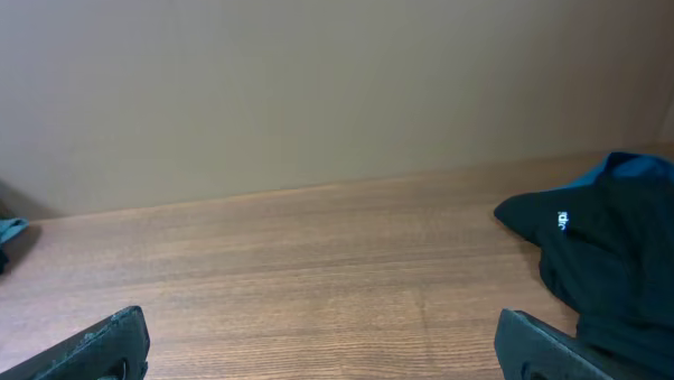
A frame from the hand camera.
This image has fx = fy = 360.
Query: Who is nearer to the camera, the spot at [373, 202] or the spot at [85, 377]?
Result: The nearer to the camera, of the spot at [373, 202] and the spot at [85, 377], is the spot at [85, 377].
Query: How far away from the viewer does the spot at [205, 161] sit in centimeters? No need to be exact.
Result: As far as I can tell, the spot at [205, 161] is 61 cm from the camera.
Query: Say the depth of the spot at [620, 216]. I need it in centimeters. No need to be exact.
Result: From where the picture was taken, the spot at [620, 216] is about 39 cm away.
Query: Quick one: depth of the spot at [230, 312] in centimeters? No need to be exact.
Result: As far as I can tell, the spot at [230, 312] is 38 cm from the camera.
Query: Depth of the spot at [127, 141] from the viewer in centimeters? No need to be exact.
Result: The camera's distance to the spot at [127, 141] comes out to 59 cm.
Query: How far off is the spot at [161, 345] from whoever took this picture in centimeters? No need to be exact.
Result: As far as I can tell, the spot at [161, 345] is 35 cm from the camera.
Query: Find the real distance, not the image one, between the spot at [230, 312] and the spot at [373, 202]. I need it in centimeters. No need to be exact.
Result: The 3D distance between the spot at [230, 312] and the spot at [373, 202] comes to 27 cm.
